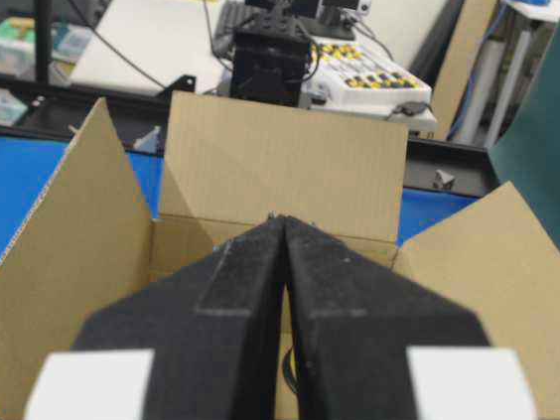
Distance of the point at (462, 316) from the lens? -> It's roughly 0.081 m from the lens.
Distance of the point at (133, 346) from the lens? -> It's roughly 0.076 m from the lens.
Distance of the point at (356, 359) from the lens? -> It's roughly 0.074 m from the lens.
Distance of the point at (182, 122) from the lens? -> It's roughly 0.494 m from the lens.
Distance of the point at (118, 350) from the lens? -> It's roughly 0.075 m from the lens.
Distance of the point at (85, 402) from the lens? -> It's roughly 0.067 m from the lens.
